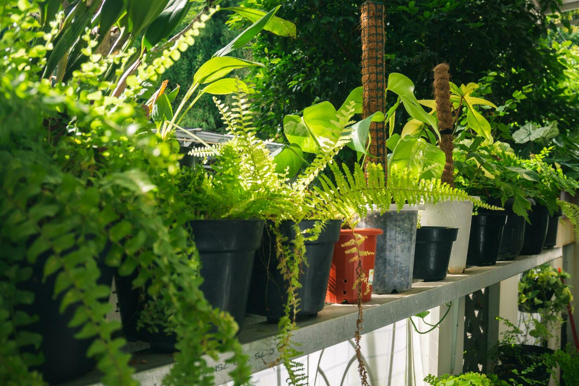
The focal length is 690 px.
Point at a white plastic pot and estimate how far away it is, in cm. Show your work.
Pixel: (453, 220)
Edges: (443, 202), (464, 271)
Span in pixels = √((464 − 443)² + (271 − 202)²) = 72 px
Actual span ≈ 18.8 cm
Distance = focal length × actual span / span in pixels = 690 × 18.8 / 72 = 180.2 cm
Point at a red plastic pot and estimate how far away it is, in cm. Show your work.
Pixel: (349, 268)
Edges: (339, 303), (364, 228)
Span in pixels = √((364 − 339)² + (303 − 228)²) = 79 px
Actual span ≈ 15.5 cm
Distance = focal length × actual span / span in pixels = 690 × 15.5 / 79 = 135.4 cm
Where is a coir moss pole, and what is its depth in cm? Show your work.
Pixel: (444, 118)
Edges: (440, 63), (451, 186)
Span in pixels = √((451 − 440)² + (186 − 63)²) = 123 px
Actual span ≈ 34.2 cm
Distance = focal length × actual span / span in pixels = 690 × 34.2 / 123 = 191.9 cm
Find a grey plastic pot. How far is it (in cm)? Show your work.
Pixel: (393, 247)
Edges: (390, 293), (395, 207)
Span in pixels = √((395 − 390)² + (293 − 207)²) = 86 px
Actual span ≈ 18.6 cm
Distance = focal length × actual span / span in pixels = 690 × 18.6 / 86 = 149.2 cm
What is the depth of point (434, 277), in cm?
167.4
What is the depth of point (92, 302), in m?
0.79
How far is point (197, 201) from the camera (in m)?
1.05
